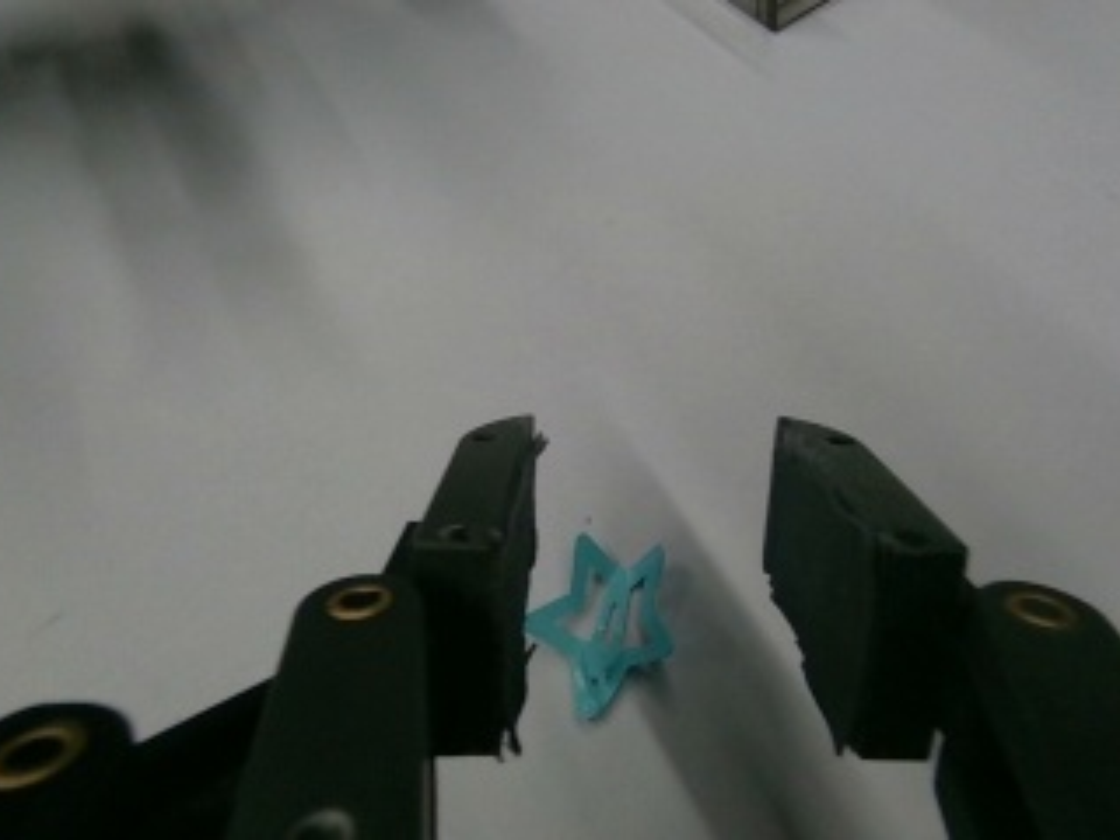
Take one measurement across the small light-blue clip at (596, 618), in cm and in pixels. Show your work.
Actual size ≈ 2.4 cm
Edge pixels: (557, 652), (664, 561)
Size in pixels = sqrt((664 - 557)^2 + (652 - 561)^2) = 140 px
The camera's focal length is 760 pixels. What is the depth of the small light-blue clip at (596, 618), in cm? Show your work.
Depth = focal length * actual size / size in pixels = 760 * 2.4 / 140 = 13.0 cm
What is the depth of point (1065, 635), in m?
0.06
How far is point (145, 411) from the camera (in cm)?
17.5
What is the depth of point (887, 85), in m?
0.18
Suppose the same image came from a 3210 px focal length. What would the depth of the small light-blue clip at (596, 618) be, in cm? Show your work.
Depth = focal length * actual size / size in pixels = 3210 * 2.4 / 140 = 55.0 cm
